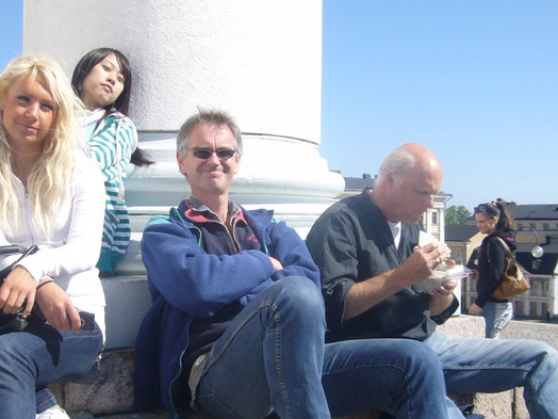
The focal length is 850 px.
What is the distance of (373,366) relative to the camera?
3.26m

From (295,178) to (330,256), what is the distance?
655mm

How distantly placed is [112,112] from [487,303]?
5288 mm

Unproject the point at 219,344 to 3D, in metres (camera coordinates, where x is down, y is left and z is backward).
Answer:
(0.51, 0.22, -3.22)

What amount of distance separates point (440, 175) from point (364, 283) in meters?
0.73

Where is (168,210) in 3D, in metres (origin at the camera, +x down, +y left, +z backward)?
(0.01, 0.54, -4.20)

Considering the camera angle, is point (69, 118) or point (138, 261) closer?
point (69, 118)

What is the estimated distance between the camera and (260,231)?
12.2 ft

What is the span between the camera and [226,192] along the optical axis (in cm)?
366

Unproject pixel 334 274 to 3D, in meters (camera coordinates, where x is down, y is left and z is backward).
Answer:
(0.29, -0.25, -3.80)

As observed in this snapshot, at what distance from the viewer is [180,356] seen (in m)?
3.33

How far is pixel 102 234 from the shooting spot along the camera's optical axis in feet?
12.6

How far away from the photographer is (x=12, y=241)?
10.6ft

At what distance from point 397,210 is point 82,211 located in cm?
156

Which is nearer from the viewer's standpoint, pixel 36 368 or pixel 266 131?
pixel 36 368

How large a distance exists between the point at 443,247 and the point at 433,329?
1.80 ft

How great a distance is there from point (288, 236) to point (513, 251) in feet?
16.4

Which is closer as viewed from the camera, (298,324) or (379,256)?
(298,324)

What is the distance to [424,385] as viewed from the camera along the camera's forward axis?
319cm

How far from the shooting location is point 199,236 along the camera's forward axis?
352 centimetres

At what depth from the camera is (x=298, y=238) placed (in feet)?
12.6
